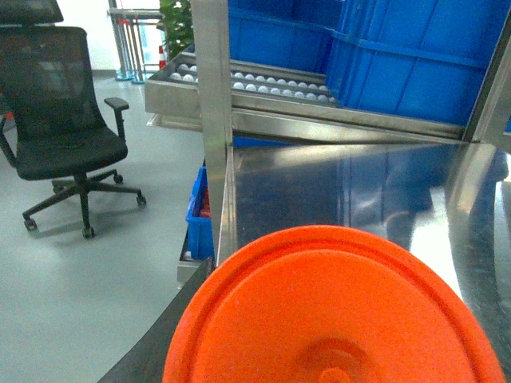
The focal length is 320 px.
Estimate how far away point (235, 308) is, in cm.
7.2
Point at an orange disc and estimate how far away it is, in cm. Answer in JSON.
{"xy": [396, 322], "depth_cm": 7.0}
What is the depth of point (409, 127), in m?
0.78
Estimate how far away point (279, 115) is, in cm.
73.4
